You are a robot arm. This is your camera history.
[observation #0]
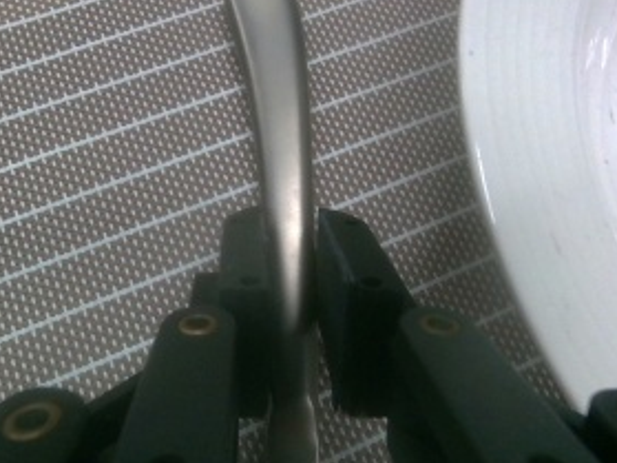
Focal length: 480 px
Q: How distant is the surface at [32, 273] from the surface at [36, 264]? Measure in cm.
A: 0.2 cm
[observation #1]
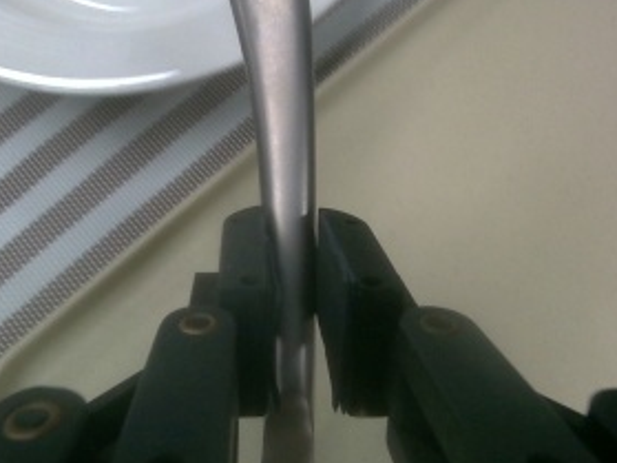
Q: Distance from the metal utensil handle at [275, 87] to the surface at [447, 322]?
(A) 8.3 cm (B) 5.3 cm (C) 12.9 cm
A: (B)
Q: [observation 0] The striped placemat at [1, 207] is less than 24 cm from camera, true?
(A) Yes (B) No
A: (A)
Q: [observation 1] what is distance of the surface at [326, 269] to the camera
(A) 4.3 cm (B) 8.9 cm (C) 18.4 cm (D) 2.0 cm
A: (B)
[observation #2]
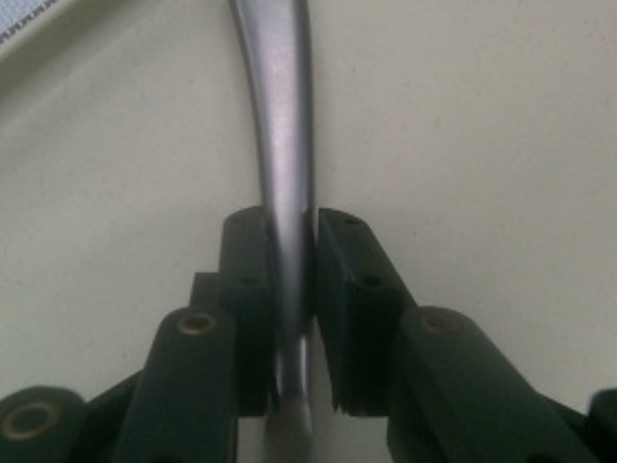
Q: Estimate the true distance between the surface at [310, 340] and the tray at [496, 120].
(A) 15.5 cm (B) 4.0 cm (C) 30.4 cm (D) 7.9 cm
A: (D)
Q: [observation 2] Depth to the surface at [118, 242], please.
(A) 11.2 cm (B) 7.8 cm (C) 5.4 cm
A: (A)
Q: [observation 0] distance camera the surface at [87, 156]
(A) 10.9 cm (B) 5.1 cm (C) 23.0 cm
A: (A)
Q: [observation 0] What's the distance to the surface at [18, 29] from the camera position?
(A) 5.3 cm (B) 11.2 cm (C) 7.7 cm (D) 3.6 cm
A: (B)
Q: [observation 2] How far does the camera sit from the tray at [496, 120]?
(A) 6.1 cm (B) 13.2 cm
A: (B)
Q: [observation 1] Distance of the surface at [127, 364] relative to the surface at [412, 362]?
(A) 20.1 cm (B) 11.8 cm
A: (B)
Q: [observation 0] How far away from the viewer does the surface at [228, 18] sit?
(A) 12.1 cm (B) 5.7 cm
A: (A)
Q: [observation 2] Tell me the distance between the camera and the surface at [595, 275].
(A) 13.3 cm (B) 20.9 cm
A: (A)
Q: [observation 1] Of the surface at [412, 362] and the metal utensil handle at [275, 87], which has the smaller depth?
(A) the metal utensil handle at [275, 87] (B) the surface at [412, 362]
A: (B)
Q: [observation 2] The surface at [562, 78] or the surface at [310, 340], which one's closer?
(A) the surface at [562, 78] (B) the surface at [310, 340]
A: (B)
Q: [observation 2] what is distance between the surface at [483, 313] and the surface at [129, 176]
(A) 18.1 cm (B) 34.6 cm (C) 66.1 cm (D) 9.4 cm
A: (D)
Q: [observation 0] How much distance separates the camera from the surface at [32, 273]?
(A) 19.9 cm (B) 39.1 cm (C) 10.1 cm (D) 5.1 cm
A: (C)
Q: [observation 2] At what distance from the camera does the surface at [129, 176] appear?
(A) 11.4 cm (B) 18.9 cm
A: (A)
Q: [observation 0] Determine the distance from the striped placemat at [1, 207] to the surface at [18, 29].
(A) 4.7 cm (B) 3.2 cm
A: (A)
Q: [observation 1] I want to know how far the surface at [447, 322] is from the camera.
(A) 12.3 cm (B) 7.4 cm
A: (B)
